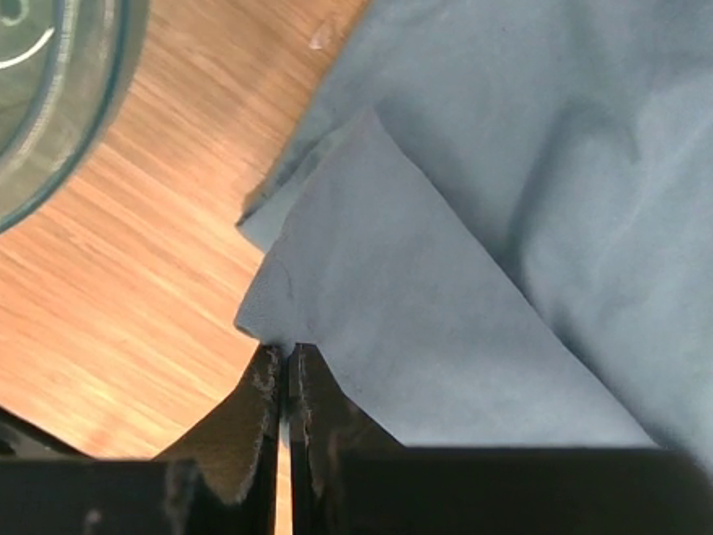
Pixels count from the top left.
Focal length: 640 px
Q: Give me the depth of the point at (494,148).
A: 9.2 inches
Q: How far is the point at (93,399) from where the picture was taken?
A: 11.1 inches
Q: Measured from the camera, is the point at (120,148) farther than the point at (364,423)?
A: yes
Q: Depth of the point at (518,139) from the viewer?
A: 9.1 inches
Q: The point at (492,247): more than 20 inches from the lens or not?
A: no
